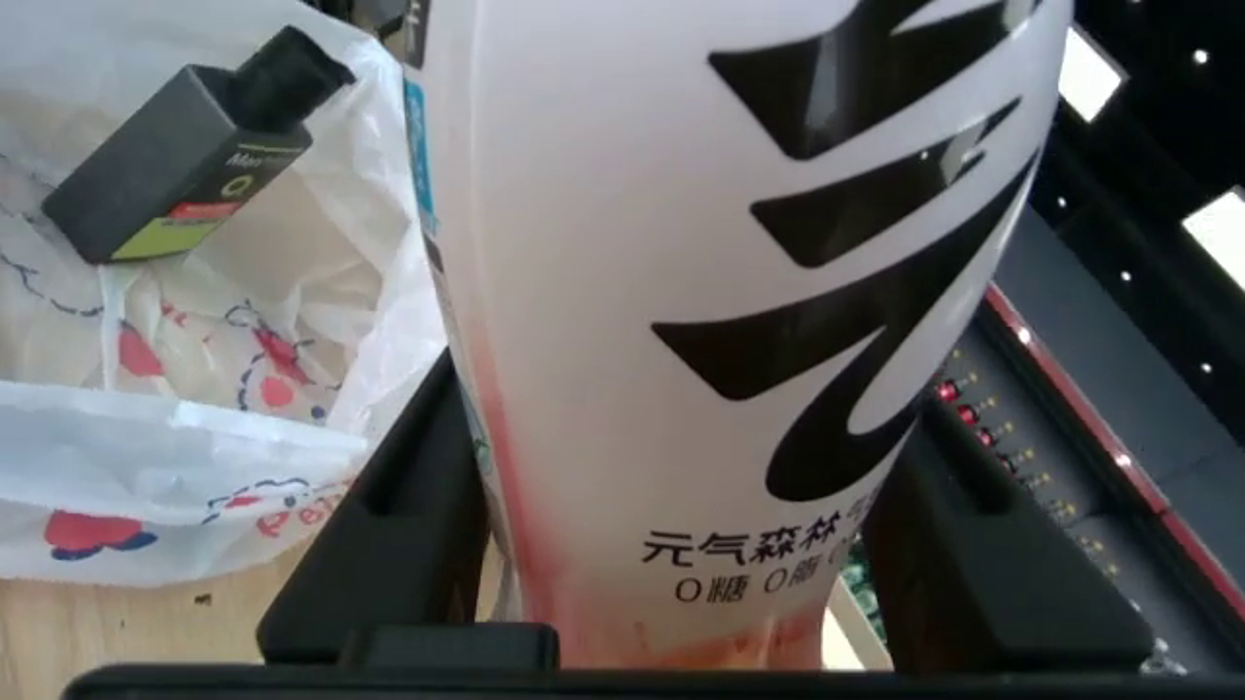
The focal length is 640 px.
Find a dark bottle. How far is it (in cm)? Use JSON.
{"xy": [214, 137], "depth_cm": 27.3}
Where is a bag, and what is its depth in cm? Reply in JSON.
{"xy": [214, 368], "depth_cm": 32.0}
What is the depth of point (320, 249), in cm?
40.4
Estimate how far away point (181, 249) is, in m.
0.340
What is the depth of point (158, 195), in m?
0.284
